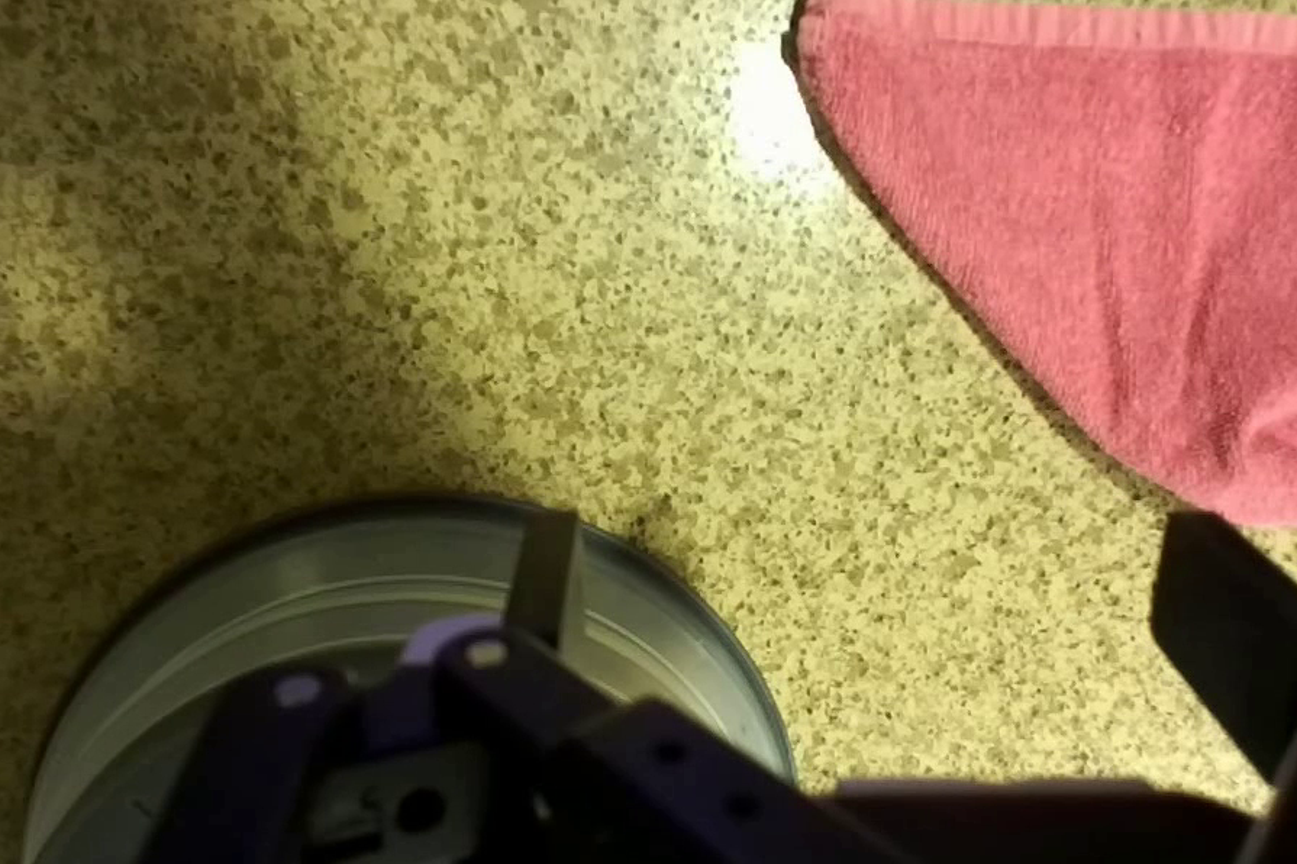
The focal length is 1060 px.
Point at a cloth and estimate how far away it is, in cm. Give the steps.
Position in the image: (1167, 232)
Opposite edges: (1165, 487), (1201, 13)
Size in the image = √((1201 - 1165)² + (487 - 13)²) = 475 px
Physical size ≈ 15.7 cm
Distance = focal length × physical size / size in the image = 1060 × 15.7 / 475 = 35.0 cm
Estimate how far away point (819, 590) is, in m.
0.373
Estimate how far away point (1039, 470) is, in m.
0.375
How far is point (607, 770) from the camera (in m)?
0.089
